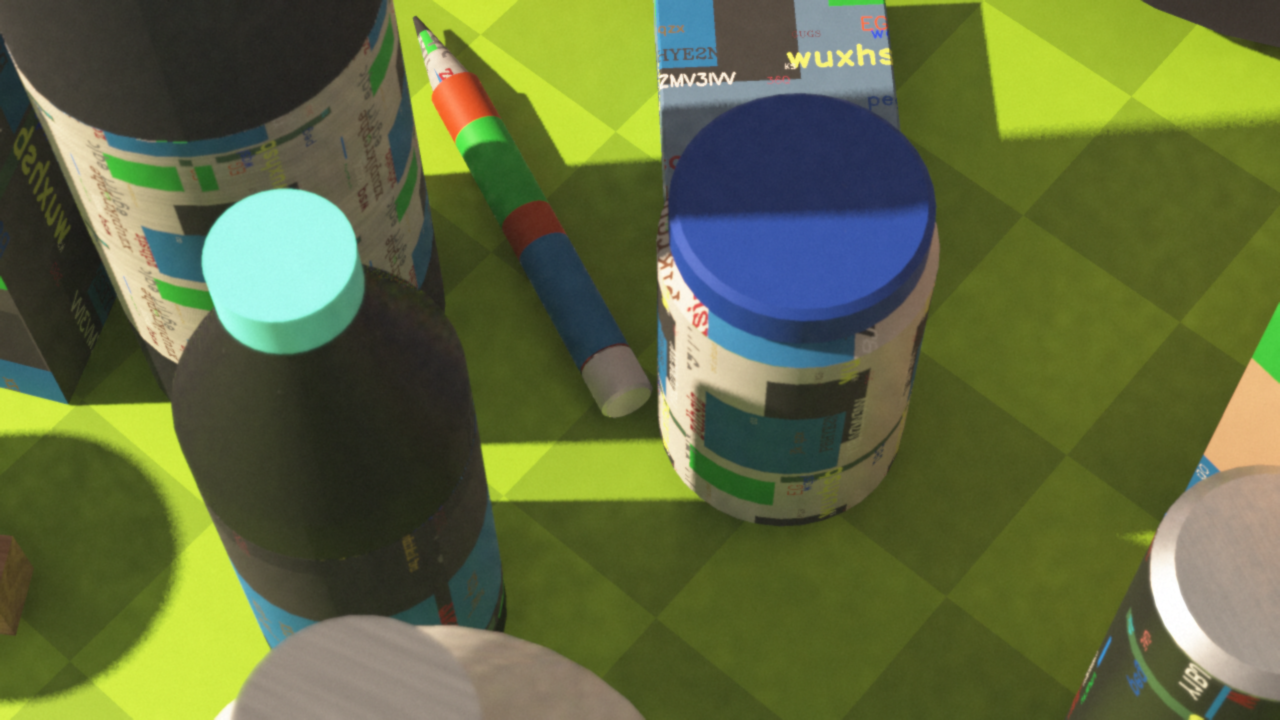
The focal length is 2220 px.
Find the depth of the marker at (534, 232). Answer in centimeters. Format: JSON
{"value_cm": 63.6}

What's the distance to the jar at (792, 305) from the camera position in centimeters? Format: JSON
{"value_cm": 50.6}

Along the viewing direction, how far away is the bottle at (334, 430) in centimeters? Format: JSON
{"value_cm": 45.4}

Is point (149, 284) or point (668, 125) the nearer one? Format: JSON
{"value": "point (149, 284)"}

Which is farther from the spot the photo was taken from, point (795, 295) or point (188, 487)? Format: JSON
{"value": "point (188, 487)"}

What's the depth to point (50, 39) in centimeters? Format: JSON
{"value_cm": 46.0}

Can you tell how far point (347, 278) is from the camera in centimeters? Format: JSON
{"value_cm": 42.9}

For this image, determine the depth of point (229, 380). Answer in centimeters. Format: JSON
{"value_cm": 45.3}

